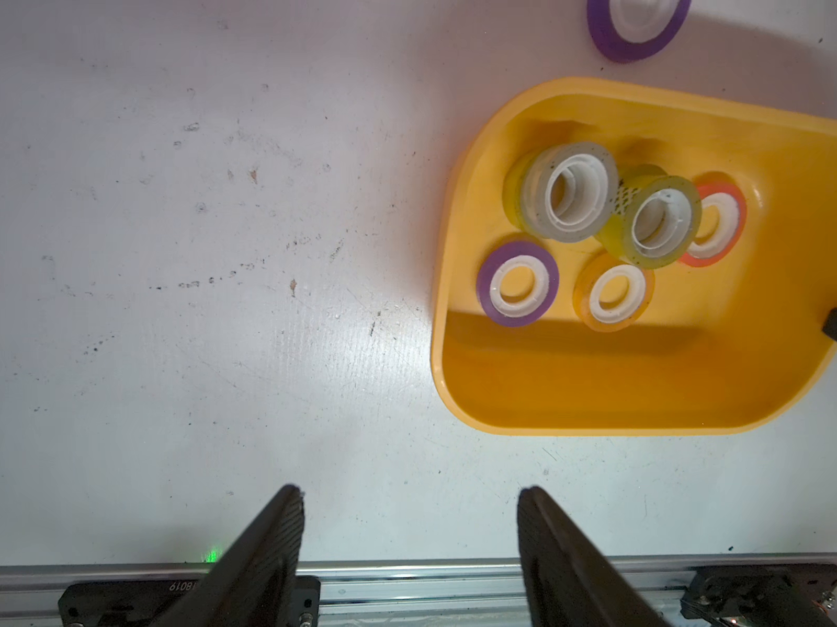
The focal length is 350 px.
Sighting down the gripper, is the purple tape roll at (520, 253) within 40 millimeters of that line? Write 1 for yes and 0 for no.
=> 0
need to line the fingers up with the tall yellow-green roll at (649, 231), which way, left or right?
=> right
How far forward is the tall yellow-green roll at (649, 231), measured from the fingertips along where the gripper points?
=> 14.3 centimeters
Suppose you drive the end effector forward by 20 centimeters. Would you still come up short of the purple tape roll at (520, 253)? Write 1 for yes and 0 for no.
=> 0
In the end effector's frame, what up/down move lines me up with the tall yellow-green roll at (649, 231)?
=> up: 3.3 centimeters
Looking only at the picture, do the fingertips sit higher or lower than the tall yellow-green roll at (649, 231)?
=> lower
